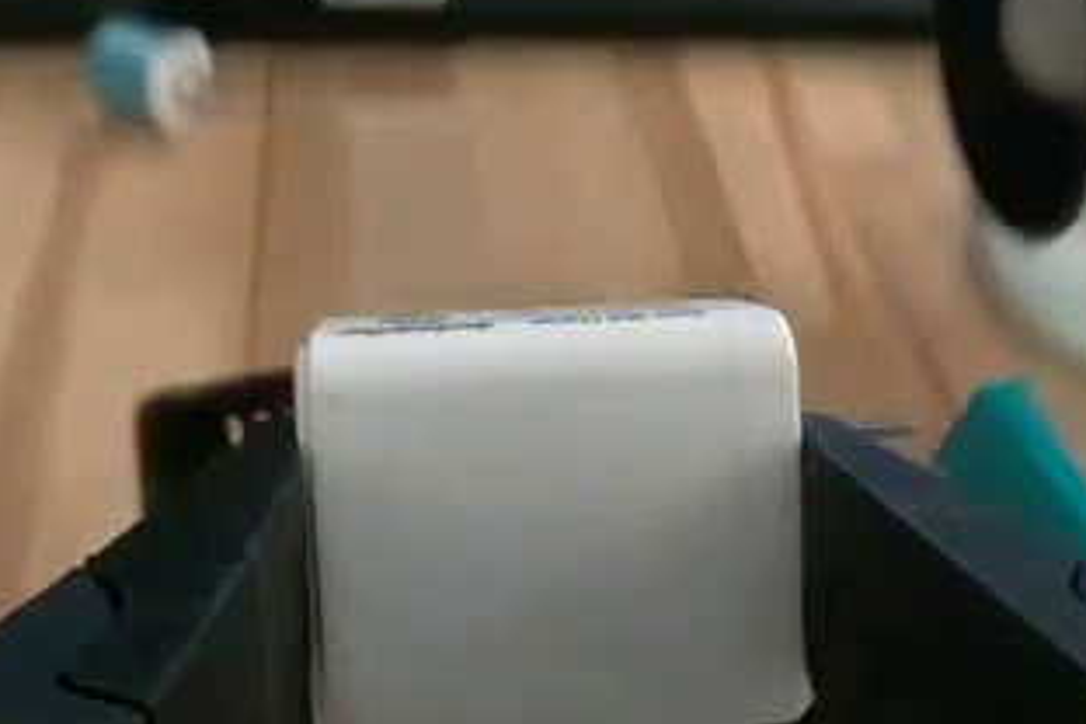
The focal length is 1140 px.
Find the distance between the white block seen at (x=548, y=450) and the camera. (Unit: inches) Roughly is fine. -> Estimated at 4 inches.
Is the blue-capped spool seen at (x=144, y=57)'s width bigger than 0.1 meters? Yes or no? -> No.
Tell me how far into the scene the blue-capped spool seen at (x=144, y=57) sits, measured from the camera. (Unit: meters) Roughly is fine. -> Somewhere near 0.40 meters.
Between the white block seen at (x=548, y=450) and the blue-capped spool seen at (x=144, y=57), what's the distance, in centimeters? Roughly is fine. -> About 34 centimeters, straight-line.
